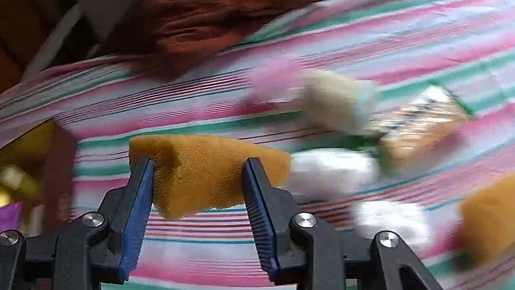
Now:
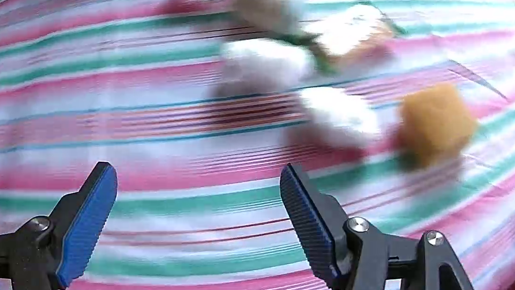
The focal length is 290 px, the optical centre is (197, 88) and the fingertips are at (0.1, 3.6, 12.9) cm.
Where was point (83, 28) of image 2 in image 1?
[166, 127]
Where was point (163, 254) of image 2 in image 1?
out of view
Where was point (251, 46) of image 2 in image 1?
[317, 158]
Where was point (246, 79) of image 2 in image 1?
[309, 192]
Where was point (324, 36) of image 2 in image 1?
[391, 134]
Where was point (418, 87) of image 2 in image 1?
[484, 175]
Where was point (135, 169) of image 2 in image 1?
[203, 266]
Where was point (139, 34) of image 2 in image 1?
[217, 135]
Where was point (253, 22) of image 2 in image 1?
[324, 122]
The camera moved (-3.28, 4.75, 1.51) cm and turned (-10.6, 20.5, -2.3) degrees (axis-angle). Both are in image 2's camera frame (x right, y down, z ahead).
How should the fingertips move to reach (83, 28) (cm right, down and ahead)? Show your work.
In image 1: (166, 127)
Lens distortion: too large to triangulate
Estimated depth ≈ 30.1 cm
Right of the camera ≈ -12.7 cm
Down from the camera ≈ -6.7 cm
Offset = (right, down, depth) - fingertips = (-12.7, -6.7, 30.1) - (0.1, 3.6, 12.9) = (-12.8, -10.3, 17.2) cm
Would closing now pinch that exact spot? no
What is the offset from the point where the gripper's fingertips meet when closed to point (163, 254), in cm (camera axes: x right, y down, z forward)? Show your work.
In image 1: out of view, so can't triangulate
Estimated depth ≈ 17.1 cm
Right of the camera ≈ -2.3 cm
Down from the camera ≈ 11.2 cm
Offset = (right, down, depth) - fingertips = (-2.3, 11.2, 17.1) - (0.1, 3.6, 12.9) = (-2.4, 7.6, 4.2) cm
Would closing now pinch that exact spot? no
